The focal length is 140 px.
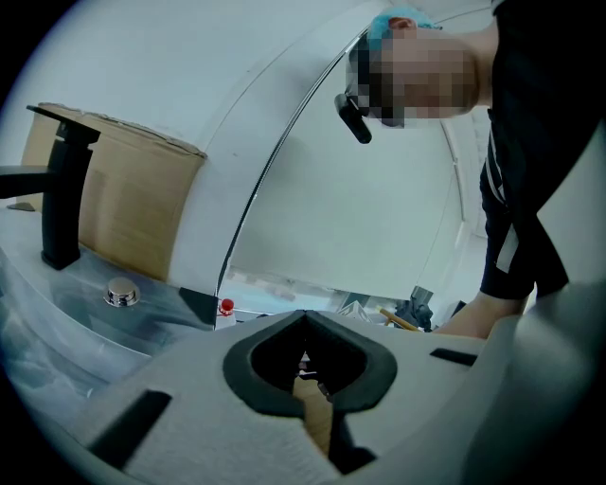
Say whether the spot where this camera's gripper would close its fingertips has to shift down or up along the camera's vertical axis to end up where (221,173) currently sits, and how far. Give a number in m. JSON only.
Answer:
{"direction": "up", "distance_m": 0.159}

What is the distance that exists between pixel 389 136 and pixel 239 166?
32.45 inches

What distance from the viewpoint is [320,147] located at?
1.534 ft

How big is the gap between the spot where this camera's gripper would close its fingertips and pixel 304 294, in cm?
91.9

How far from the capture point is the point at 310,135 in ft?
1.44

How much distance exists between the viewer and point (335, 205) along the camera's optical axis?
1.827ft

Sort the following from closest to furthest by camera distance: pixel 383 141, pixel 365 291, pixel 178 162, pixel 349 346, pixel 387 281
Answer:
1. pixel 349 346
2. pixel 178 162
3. pixel 383 141
4. pixel 365 291
5. pixel 387 281

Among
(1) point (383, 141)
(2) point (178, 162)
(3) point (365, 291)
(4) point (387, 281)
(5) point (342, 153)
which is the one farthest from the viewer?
(4) point (387, 281)

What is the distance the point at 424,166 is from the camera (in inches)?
32.12

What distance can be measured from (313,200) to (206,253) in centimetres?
39.8

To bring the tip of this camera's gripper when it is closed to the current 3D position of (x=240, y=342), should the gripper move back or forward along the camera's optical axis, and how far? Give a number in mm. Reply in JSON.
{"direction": "back", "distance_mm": 49}

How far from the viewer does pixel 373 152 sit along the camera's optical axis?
0.57 m

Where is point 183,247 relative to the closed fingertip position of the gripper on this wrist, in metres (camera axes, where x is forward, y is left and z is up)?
(0.084, 0.202, 0.042)

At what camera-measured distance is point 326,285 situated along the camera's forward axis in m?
0.65

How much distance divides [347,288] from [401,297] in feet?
2.85

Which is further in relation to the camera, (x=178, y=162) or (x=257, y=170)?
(x=257, y=170)

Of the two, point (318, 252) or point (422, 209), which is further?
point (422, 209)

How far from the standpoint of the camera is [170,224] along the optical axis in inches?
6.59

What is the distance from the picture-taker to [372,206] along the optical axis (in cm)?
65.0

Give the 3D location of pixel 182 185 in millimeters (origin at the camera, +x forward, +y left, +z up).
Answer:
(163, 173, 81)

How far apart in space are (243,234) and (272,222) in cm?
10.1

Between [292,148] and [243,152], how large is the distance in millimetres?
289

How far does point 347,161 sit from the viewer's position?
52.8 centimetres

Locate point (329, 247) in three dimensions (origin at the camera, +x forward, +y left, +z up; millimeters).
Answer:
(595, -114, -29)

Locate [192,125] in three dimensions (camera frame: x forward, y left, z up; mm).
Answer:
(151, 169, 179)

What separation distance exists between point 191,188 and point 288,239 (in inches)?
14.11
